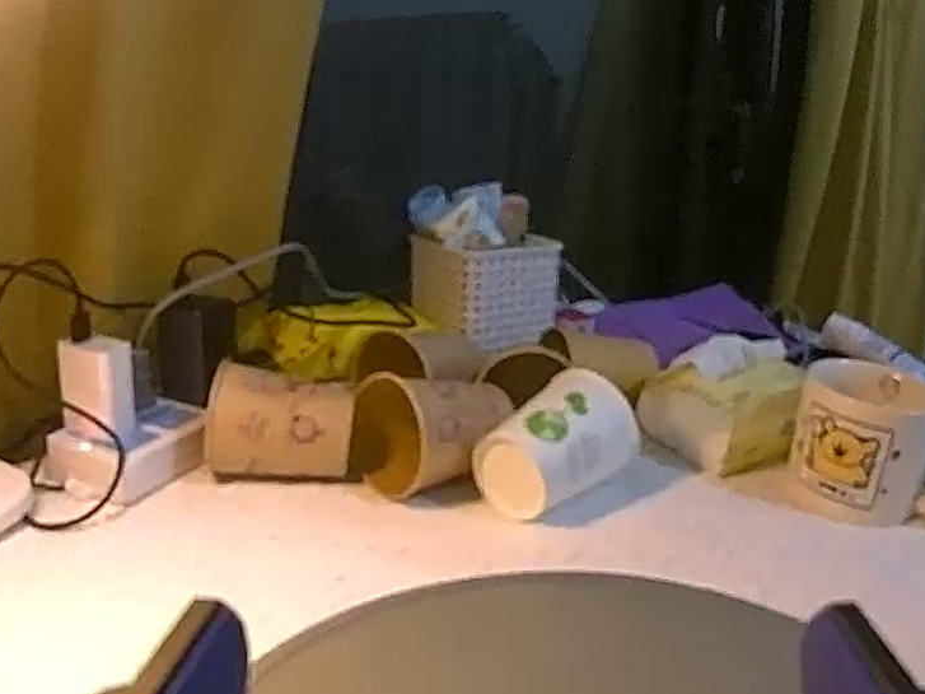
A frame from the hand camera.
How wide does the hand have to open to take the paper cup located at (575, 436) in mm?
60
How long is the paper cup located at (575, 436) please in mm?
101
What depth does the camera see the paper cup located at (575, 436) at in mm?
436
